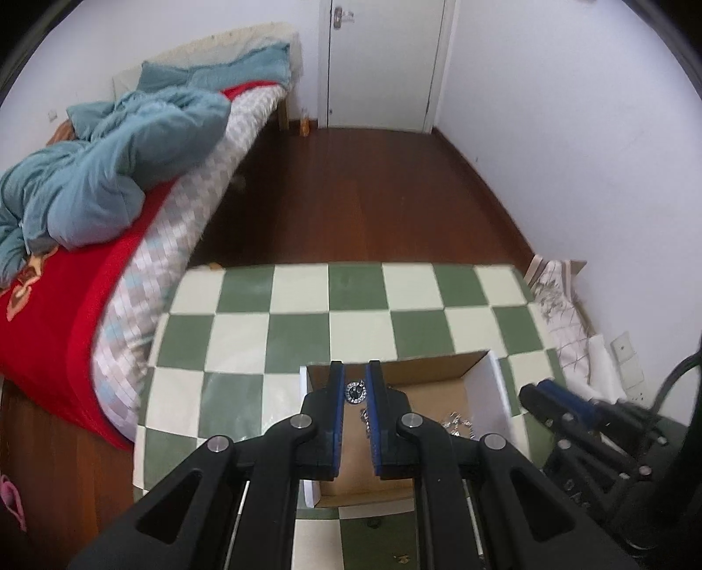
From the camera's point of view, how much farther is the surface at (287,176) than the surface at (195,214)? Reply in plain English.
Around 90.9 cm, I think.
Estimate how far from the lens the surface at (486,430) is. Reply in plain English.
22.9 cm, roughly.
In this image, is the surface at (401,175) over 200 cm away from the camera?
nope
Depth check: is the surface at (233,341) in front of the surface at (400,464) from the camera's point of view?
nope
The surface at (171,422) — depth? Reply in plain English.
23.6 cm, roughly.
How distant is the surface at (400,464) from the surface at (486,430)? Reply in plain English.
They're about 22.8 cm apart.
In the actual world, the surface at (401,175) is how far from the surface at (171,422)? Reply in plain English.
158.2 cm or so.
